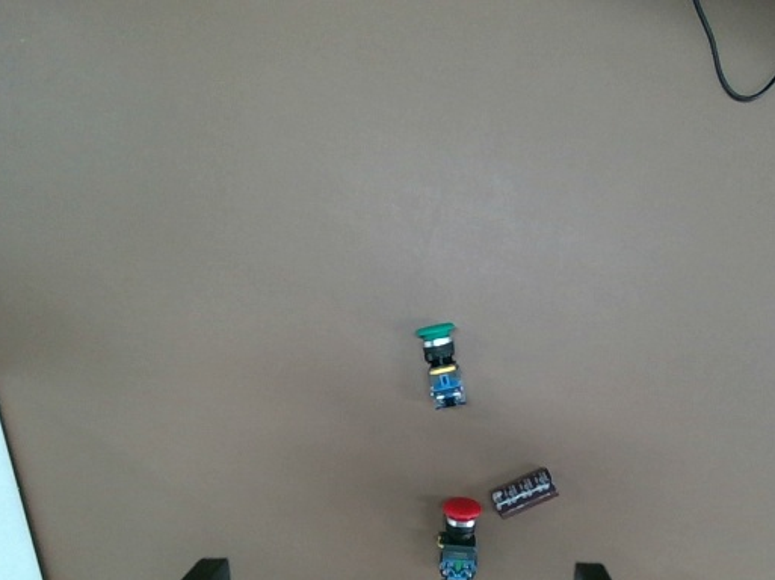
Operator: Would moving right or moving left take the gripper toward the red button @ <458, 535>? Answer in JSON.
Robot: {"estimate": "right"}
Operator: Would the fingertips undershoot the level of the red button @ <458, 535> were the gripper moved 300 mm forward along its axis? Answer in JSON.
Robot: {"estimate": true}
Operator: In this photo, is the gripper on the left or the right side of the small black block @ <526, 490>? Answer in JSON.
Robot: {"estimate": "left"}
Operator: what vertical direction in the picture gets the gripper closer to the green button @ <440, 364>, down or up? Answer in JSON.
Robot: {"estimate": "up"}
Operator: quick one: in the image, would the small black block @ <526, 490> go down or up to get to the green button @ <440, 364>? Answer in JSON.
Robot: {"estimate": "up"}
